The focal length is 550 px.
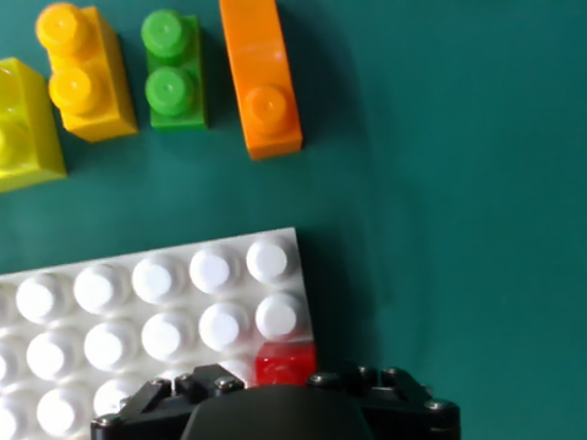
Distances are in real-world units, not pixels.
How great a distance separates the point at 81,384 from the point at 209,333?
78 mm

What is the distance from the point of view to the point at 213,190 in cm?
33.8

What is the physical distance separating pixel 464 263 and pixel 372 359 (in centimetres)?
8.0

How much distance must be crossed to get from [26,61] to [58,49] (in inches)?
2.72

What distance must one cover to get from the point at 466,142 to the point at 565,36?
3.44 inches

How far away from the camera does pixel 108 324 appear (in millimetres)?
299

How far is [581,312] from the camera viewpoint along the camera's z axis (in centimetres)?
33.5

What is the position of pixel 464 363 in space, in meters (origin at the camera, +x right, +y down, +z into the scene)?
(0.103, 0.086, 0.334)

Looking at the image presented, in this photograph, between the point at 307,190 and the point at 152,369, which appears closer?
the point at 152,369

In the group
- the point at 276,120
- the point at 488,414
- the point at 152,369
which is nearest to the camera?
the point at 276,120

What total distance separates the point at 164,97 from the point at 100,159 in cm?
6.9

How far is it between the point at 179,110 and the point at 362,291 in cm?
15.1

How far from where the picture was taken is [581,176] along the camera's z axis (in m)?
0.34

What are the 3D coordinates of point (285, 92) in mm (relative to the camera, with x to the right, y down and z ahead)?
(-4, -69, 298)

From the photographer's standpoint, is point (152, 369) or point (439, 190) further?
point (439, 190)

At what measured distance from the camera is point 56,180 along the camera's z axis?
0.34 meters

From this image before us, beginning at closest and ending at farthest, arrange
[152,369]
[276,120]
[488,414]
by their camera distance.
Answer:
[276,120]
[152,369]
[488,414]

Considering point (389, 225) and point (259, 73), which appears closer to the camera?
point (259, 73)

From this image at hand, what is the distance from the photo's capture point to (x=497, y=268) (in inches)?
13.23

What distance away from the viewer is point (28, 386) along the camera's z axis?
30.3 centimetres

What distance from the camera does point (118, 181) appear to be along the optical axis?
33.8 centimetres

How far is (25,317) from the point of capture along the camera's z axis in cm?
30.0

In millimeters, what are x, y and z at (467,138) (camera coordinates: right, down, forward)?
(105, -49, 338)
